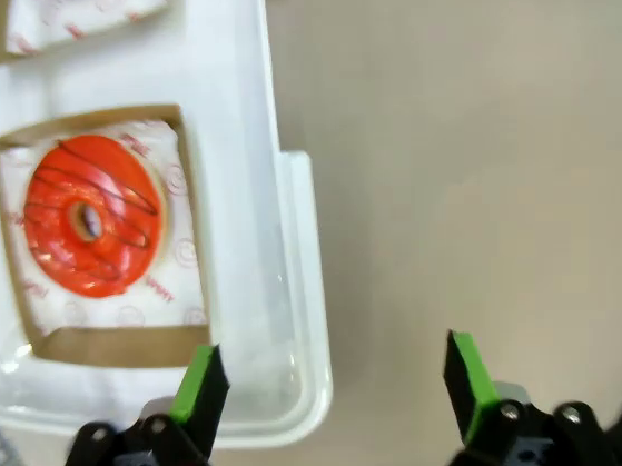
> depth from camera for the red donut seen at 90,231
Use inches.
8.2 in from the camera.
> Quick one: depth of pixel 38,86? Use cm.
It's 21.0 cm away.
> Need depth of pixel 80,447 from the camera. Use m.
Approximately 0.080 m.
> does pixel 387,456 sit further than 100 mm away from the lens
yes
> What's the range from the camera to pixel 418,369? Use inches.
Depth: 10.3 in.
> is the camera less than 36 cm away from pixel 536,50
yes
